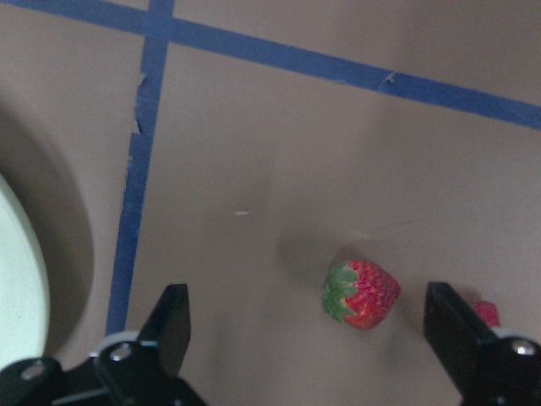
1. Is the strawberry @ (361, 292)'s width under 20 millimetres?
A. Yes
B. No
B.
